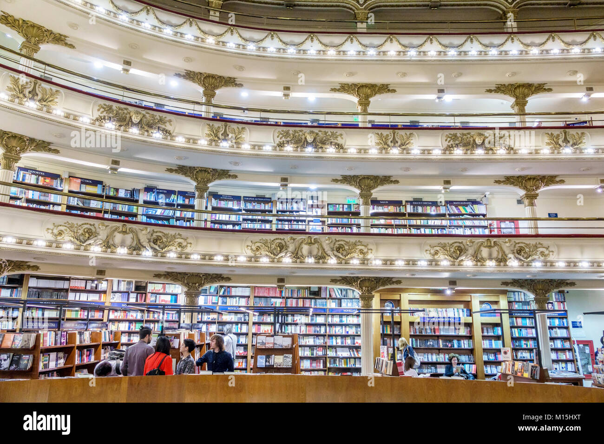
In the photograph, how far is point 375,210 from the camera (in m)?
10.9

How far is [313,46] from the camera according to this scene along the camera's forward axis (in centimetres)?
1066

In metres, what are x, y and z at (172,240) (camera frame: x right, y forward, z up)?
(-2.69, 8.13, -0.38)

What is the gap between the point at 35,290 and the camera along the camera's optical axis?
8.55 m

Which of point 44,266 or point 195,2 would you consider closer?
point 44,266

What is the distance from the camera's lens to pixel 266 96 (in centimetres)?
1184

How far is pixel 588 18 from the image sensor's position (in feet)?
34.3

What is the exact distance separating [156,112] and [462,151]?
7.27 metres

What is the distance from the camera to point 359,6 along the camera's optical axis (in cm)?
1210

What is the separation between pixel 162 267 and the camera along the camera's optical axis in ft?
28.0

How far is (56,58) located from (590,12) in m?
15.4

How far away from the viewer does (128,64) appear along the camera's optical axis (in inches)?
412

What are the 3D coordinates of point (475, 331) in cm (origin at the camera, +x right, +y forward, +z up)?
(426, 962, -270)

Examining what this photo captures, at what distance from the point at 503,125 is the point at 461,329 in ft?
20.0

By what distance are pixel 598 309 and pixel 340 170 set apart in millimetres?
7999

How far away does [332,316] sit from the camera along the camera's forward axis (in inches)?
385

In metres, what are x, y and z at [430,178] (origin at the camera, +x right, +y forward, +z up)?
(3.49, 10.64, 1.18)

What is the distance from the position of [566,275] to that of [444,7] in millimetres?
8780

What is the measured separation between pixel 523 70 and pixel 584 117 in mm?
2488
